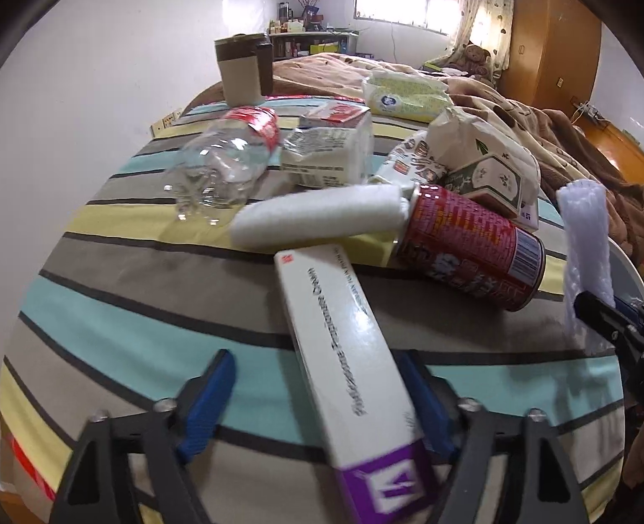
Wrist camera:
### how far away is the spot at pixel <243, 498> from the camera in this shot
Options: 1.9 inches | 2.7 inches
2.7 inches

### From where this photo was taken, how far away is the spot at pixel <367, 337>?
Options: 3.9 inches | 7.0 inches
3.9 inches

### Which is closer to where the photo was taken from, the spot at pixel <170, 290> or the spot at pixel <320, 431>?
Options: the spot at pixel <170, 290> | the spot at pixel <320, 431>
the spot at pixel <320, 431>

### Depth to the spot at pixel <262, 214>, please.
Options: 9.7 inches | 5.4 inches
5.4 inches

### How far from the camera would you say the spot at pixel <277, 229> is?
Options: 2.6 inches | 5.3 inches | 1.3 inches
5.3 inches

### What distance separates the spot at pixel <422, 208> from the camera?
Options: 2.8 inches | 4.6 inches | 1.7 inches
4.6 inches

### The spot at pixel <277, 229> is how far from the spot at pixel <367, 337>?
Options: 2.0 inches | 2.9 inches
2.9 inches

